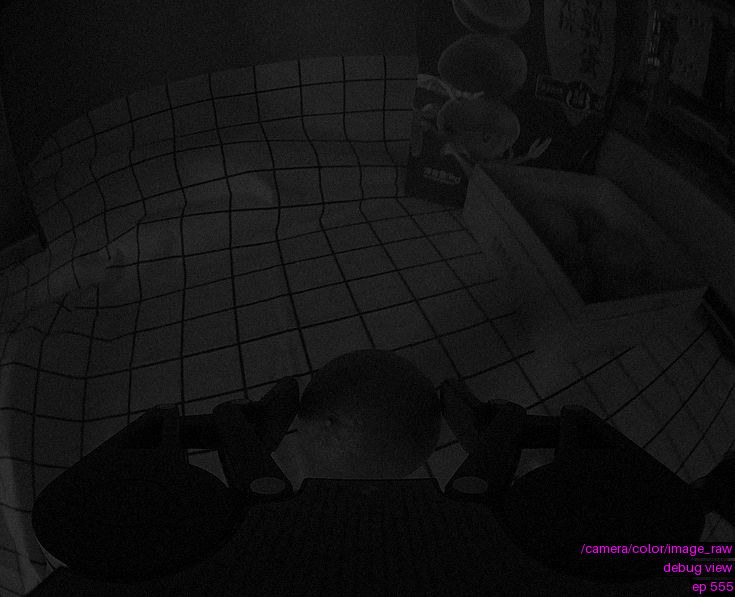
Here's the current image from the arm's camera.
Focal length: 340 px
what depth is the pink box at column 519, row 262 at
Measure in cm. 25.5 centimeters
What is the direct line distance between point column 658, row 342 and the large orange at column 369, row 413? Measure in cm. 31.1 centimeters
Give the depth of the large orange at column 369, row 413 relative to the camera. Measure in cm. 11.8 centimeters
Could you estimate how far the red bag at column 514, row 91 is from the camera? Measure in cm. 27.0 centimeters
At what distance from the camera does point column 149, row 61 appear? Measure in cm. 23.0 centimeters
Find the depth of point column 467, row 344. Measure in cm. 24.8 centimeters
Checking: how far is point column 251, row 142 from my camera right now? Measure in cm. 30.3 centimeters
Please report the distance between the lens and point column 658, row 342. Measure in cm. 24.4 centimeters
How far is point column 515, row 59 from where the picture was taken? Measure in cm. 24.7 centimeters
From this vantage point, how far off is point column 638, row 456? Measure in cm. 5.7 centimeters
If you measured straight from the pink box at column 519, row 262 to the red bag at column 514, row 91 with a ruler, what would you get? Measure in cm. 17.9 centimeters
